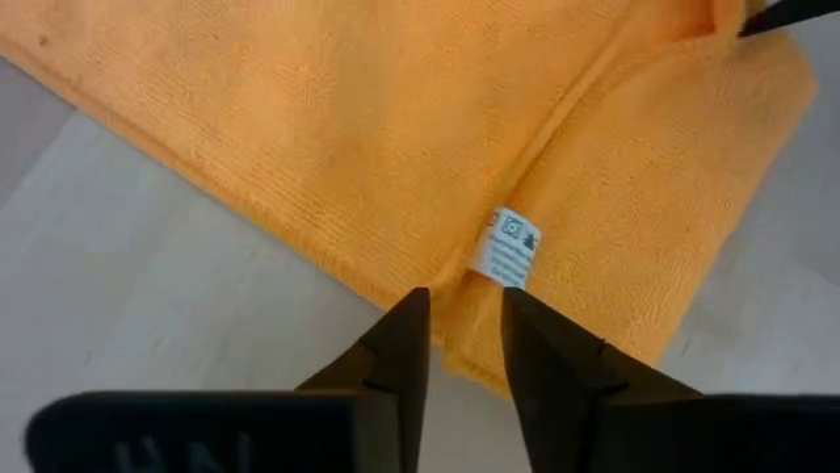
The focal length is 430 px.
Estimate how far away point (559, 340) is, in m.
0.07
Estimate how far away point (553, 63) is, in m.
0.15
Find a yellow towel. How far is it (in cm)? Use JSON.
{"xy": [369, 118], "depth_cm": 14.2}
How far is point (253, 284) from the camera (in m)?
0.13
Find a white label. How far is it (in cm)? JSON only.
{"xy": [508, 241], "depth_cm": 12.4}
